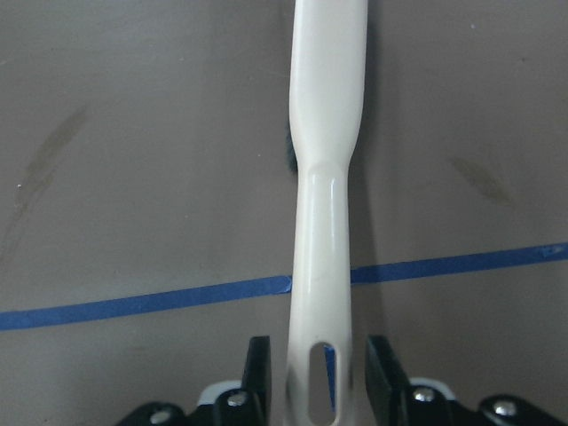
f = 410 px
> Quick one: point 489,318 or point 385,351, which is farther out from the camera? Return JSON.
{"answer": "point 489,318"}
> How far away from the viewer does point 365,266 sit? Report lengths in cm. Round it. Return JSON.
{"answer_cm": 24}
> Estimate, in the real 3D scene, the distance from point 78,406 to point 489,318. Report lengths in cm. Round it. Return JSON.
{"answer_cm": 23}
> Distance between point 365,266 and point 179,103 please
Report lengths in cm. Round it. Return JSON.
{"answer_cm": 15}
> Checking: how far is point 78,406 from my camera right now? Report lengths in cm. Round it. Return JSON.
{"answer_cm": 22}
